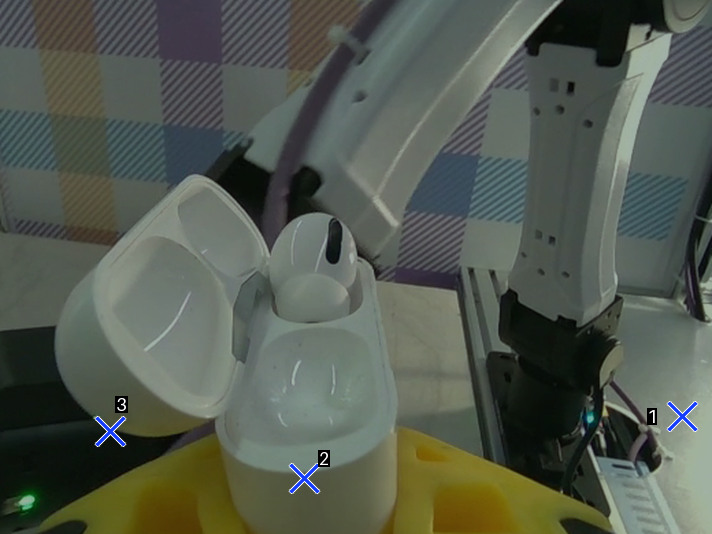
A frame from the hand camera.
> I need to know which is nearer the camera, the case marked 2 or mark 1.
The case marked 2 is closest.
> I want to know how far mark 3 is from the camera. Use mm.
Somewhere near 185 mm.
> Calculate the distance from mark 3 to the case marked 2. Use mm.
The distance is about 151 mm.
